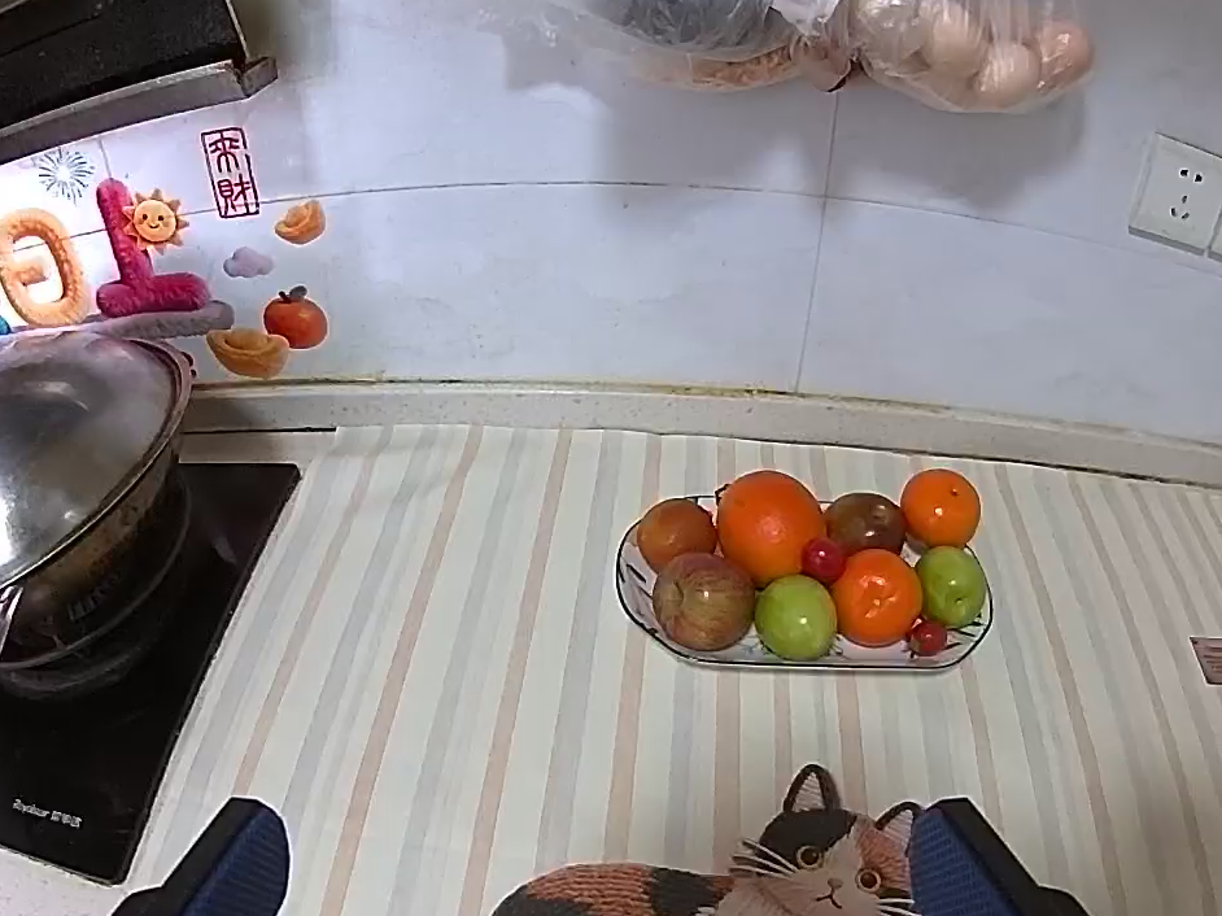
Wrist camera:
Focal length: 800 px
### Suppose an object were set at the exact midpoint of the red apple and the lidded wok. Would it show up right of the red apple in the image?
No

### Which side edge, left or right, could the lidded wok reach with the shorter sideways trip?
Left

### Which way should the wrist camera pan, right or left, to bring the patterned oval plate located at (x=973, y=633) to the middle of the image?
Right

